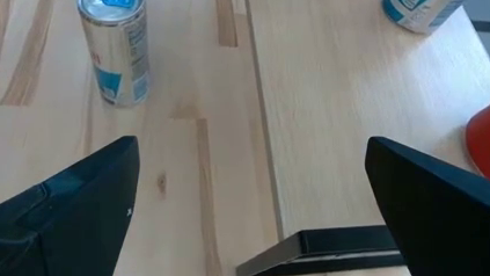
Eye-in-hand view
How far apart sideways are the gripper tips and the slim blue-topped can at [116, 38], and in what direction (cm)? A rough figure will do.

Looks like 10 centimeters to the left.

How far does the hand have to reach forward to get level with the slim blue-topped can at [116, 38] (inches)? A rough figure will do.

8 inches.

